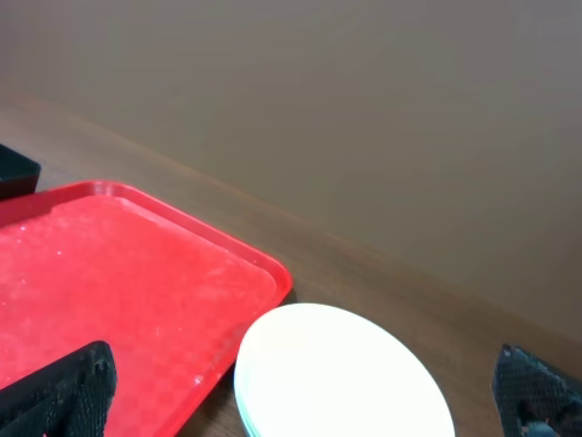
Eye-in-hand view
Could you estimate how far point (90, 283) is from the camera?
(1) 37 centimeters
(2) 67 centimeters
(1) 37 centimeters
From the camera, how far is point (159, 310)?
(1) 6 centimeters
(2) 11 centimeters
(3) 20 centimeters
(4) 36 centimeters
(4) 36 centimeters
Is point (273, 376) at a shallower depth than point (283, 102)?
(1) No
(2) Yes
(2) Yes
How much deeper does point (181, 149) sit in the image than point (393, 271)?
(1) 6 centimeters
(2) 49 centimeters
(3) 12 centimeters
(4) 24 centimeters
(3) 12 centimeters
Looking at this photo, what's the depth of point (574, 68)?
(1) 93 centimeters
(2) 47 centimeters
(2) 47 centimeters
